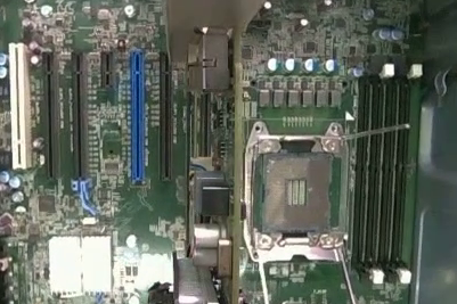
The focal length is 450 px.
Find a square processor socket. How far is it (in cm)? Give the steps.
Pixel: (293, 179)
Edges: (292, 235), (294, 153)
Apparent size = sqrt((294 - 292)^2 + (235 - 153)^2) = 82 px
Actual size ≈ 6.0 cm
Depth = focal length * actual size / apparent size = 450 * 6.0 / 82 = 32.9 cm
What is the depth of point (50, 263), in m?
0.325
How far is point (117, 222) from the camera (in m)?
0.328
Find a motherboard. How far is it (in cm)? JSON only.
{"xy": [98, 132], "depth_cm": 32.2}
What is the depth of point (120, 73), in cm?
31.8
